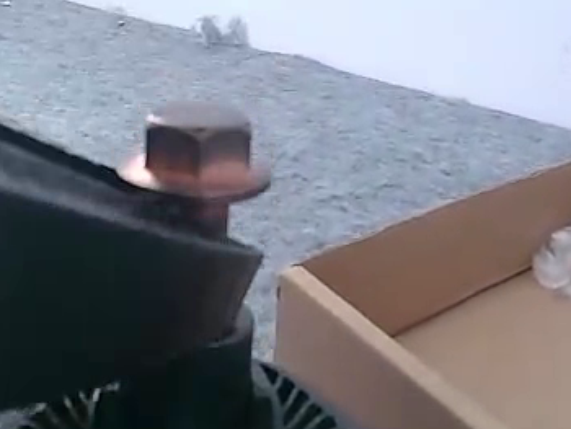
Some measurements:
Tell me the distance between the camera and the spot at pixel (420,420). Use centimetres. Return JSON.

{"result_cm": 14}

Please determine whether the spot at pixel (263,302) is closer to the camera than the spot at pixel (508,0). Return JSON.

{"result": true}

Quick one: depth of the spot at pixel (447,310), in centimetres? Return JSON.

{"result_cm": 23}

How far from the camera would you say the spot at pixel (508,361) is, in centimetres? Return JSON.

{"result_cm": 21}

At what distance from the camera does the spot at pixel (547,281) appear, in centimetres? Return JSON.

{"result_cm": 24}

